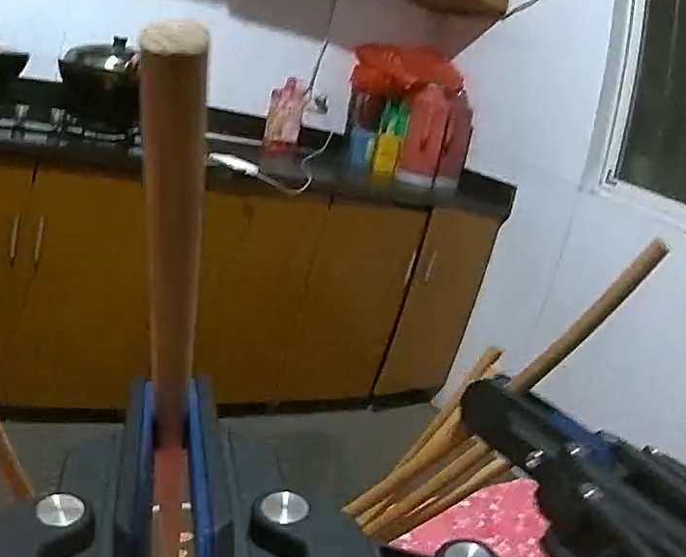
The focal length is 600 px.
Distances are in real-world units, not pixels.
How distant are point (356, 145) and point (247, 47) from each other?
510 millimetres

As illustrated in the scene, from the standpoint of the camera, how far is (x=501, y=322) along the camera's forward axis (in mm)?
2057

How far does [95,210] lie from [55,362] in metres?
0.417

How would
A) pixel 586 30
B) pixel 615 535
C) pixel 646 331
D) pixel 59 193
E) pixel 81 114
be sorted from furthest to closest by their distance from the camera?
pixel 586 30
pixel 646 331
pixel 81 114
pixel 59 193
pixel 615 535

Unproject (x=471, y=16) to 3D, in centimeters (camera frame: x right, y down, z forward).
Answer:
(56.5, -100.3, 217.1)

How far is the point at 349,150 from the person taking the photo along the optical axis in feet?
6.904

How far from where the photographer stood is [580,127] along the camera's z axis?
5.974ft

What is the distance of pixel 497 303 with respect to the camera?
2.078 m

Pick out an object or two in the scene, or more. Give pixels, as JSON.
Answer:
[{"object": "wooden chopstick", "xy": [173, 219]}]

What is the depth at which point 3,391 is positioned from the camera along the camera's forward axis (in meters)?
1.317

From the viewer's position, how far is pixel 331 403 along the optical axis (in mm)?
2042

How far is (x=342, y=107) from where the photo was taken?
2.193 meters

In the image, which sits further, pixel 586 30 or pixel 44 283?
pixel 586 30

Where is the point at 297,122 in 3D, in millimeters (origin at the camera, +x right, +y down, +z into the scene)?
(-145, -534, 1993)

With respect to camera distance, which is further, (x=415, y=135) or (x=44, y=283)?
(x=415, y=135)

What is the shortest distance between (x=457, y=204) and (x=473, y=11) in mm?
806

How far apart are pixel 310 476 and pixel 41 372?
0.795m

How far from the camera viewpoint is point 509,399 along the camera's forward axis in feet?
0.614
